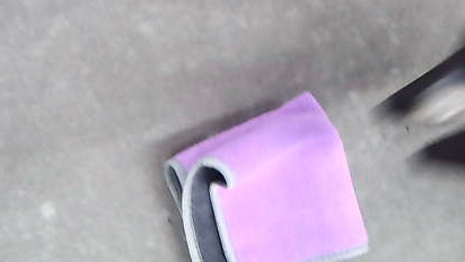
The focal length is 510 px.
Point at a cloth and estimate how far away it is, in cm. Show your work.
Location: (263, 192)
Opposite edges: (184, 231), (347, 167)
Span in pixels = sqrt((347 - 184)**2 + (231 - 167)**2) = 175 px
Physical span ~ 12.7 cm
Distance from the camera = focal length * physical span / span in pixels = 510 * 12.7 / 175 = 37.0 cm
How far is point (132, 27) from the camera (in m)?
0.36
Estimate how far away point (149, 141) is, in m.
0.36
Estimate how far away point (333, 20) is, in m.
0.42
